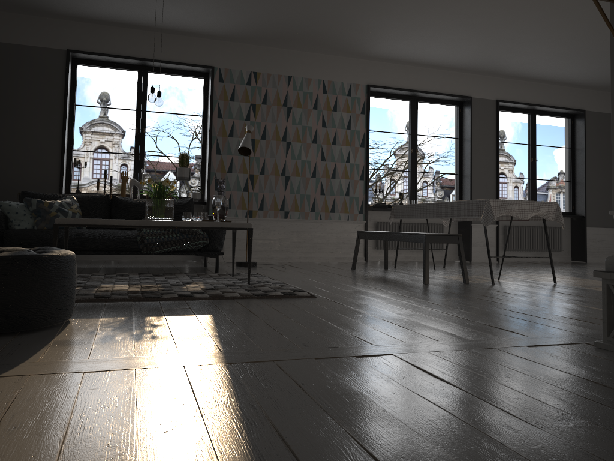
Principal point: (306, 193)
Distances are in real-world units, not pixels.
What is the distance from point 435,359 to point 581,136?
854cm

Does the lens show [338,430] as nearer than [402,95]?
Yes

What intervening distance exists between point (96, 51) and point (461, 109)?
18.2ft

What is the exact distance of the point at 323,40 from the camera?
714cm

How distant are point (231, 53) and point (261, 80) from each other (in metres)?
0.54

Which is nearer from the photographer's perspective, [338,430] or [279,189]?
[338,430]

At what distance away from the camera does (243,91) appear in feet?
24.0

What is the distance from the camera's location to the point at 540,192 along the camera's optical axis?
154 feet

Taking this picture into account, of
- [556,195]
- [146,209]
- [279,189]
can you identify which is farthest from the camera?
[556,195]

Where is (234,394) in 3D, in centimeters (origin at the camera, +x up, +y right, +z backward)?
(-57, -21, -152)

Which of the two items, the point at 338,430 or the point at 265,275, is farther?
the point at 265,275

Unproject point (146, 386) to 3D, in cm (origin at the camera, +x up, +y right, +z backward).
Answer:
(-57, -47, -157)

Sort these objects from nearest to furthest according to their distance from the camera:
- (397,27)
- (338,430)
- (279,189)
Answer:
(338,430) → (397,27) → (279,189)

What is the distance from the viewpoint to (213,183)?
23.3 ft

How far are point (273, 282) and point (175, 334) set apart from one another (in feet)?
6.77

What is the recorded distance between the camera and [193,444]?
45.7 inches

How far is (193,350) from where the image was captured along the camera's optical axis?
203 centimetres

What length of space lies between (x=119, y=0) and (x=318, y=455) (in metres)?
6.01

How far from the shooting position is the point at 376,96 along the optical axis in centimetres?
818

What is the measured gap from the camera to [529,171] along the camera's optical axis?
356 inches

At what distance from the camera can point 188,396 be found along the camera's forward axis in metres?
1.49

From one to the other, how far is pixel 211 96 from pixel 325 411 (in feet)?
20.2

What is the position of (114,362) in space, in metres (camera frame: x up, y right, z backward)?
(-0.58, -0.66, -1.83)
